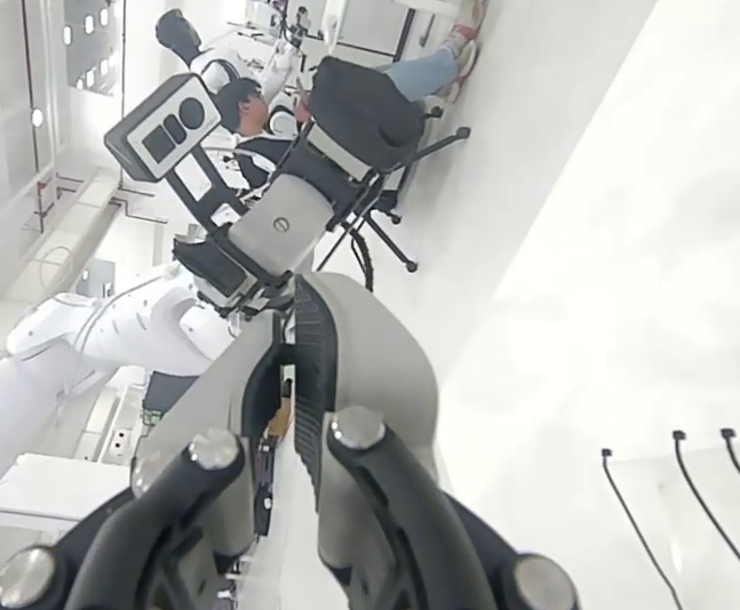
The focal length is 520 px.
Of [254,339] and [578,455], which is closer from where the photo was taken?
[254,339]

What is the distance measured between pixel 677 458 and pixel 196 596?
0.326 m

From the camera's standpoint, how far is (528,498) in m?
0.452

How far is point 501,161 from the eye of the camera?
6.673 ft

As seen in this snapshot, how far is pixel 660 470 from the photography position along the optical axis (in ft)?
1.142

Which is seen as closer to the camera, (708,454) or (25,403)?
(708,454)

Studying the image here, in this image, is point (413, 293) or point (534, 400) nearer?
point (534, 400)

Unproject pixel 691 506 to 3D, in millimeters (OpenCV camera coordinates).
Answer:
(177, 115, 326)

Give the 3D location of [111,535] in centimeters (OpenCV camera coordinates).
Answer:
(-3.8, 3.3, 6.8)

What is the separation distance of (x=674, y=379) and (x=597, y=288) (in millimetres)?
99

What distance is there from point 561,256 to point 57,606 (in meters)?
0.468

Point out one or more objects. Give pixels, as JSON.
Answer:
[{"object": "spare ties", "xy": [725, 532]}]

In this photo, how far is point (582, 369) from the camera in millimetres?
425

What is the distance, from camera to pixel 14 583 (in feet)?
0.206

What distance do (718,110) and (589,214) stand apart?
0.110m

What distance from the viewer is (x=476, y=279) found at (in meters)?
2.046

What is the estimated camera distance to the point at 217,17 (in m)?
6.609

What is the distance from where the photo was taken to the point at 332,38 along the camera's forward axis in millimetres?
2492
